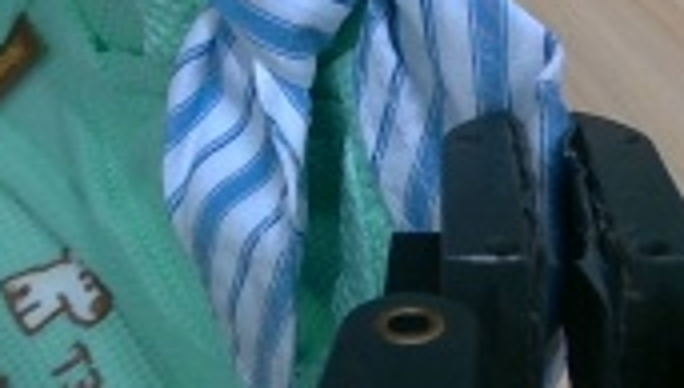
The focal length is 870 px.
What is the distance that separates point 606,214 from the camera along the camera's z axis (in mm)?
77

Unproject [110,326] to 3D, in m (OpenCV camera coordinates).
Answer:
(-0.055, 0.032, 0.224)

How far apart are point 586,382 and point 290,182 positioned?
39 mm

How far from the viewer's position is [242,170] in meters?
0.10

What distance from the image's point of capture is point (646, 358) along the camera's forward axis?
0.234 ft

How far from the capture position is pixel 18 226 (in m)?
0.23

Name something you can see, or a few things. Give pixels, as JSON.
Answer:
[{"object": "striped tie", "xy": [302, 54]}]

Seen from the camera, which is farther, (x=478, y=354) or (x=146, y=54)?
(x=146, y=54)

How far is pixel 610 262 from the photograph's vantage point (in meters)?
0.07

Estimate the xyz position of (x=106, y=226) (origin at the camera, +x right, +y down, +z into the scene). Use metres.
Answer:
(-0.054, 0.007, 0.216)

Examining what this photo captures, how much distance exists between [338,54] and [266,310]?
0.098 feet

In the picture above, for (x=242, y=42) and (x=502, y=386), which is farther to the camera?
(x=242, y=42)

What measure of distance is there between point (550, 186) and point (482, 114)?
1.0 centimetres

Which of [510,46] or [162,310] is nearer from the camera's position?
[510,46]

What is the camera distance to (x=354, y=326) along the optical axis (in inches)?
2.66

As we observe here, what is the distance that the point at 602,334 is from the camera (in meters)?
0.07

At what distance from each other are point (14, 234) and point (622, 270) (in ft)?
0.62

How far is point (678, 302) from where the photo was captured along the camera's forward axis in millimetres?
70
